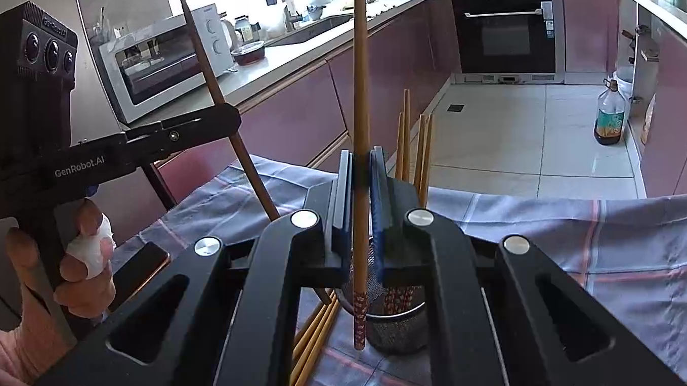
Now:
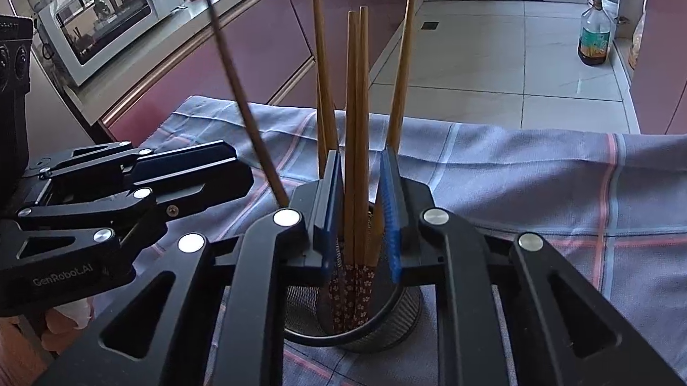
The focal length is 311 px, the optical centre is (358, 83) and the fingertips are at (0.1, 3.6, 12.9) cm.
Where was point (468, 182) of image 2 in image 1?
[484, 235]
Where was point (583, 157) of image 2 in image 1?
[571, 217]
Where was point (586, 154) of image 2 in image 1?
[574, 214]
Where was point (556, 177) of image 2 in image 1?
[549, 231]
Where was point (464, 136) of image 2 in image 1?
[483, 202]
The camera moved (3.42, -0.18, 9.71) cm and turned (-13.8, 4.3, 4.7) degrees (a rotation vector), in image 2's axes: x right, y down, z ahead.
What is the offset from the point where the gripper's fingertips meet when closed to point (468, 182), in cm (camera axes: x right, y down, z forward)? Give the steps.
In image 1: (484, 235)
Lens distortion: too large to triangulate
Estimated depth ~ 24.6 cm
Right of the camera ~ 9.4 cm
Down from the camera ~ 8.5 cm
From the fingertips = (right, down, depth) - fingertips = (9.4, 8.5, 24.6) - (0.1, 3.6, 12.9) = (9.3, 4.9, 11.7) cm
Between the fingers? no
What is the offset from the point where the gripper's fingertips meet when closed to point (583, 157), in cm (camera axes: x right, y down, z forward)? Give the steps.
In image 1: (571, 217)
Lens distortion: too large to triangulate
Estimated depth ~ 20.6 cm
Right of the camera ~ 19.0 cm
Down from the camera ~ 6.3 cm
From the fingertips = (right, down, depth) - fingertips = (19.0, 6.3, 20.6) - (0.1, 3.6, 12.9) = (18.9, 2.7, 7.7) cm
Between the fingers? no
